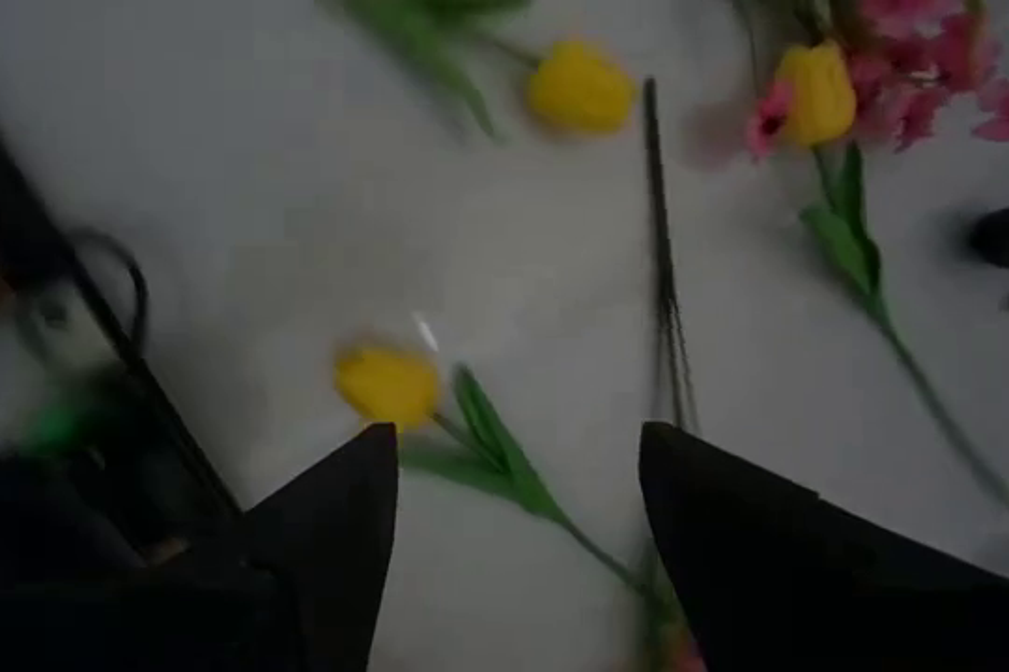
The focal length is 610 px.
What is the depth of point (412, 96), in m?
0.270
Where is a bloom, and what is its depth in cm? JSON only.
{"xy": [385, 379], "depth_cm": 27.0}
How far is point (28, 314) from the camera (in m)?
0.228
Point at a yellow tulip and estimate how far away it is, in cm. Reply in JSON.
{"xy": [582, 90], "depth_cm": 26.1}
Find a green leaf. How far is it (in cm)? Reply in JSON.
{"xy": [490, 430], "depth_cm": 31.1}
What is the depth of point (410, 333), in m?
0.292
